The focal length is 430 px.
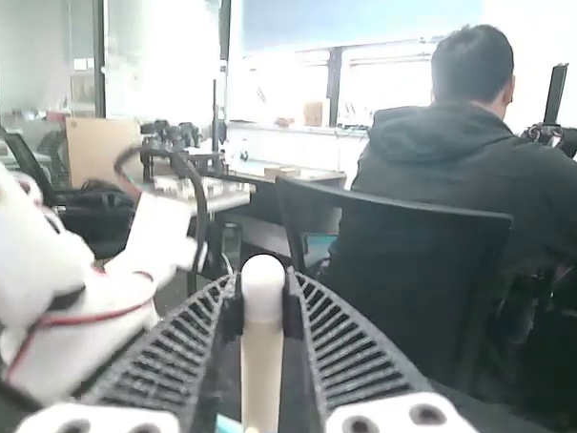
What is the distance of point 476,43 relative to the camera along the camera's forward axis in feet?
2.637

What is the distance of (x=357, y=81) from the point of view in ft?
8.523

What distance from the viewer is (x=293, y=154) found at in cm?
281.5

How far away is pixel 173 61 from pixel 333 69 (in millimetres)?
1187

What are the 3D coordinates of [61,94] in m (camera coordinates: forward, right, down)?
(2.946, -1.542, -0.827)

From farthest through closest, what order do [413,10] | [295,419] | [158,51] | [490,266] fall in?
[158,51], [413,10], [490,266], [295,419]

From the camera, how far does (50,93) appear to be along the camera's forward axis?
2918 millimetres

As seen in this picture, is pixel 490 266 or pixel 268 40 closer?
pixel 490 266

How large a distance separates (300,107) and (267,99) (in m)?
0.291

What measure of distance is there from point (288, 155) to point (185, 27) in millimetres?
1219

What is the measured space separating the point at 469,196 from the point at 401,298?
20.1cm

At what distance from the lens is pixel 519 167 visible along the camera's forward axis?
0.683 m

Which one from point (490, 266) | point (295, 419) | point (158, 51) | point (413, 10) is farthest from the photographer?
point (158, 51)

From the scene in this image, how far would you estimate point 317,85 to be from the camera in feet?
9.038

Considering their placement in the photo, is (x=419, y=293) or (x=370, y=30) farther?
(x=370, y=30)

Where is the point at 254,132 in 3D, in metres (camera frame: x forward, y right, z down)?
(2.982, -0.237, -0.584)

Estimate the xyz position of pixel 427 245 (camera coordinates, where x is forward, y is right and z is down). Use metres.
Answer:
(0.677, 0.217, 0.045)

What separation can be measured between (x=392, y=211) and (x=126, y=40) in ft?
9.363

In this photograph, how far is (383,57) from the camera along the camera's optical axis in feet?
8.098

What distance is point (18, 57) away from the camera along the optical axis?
2800mm

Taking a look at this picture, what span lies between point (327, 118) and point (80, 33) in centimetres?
176.9

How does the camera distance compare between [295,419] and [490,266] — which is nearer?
[295,419]

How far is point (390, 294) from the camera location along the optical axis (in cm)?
73.5
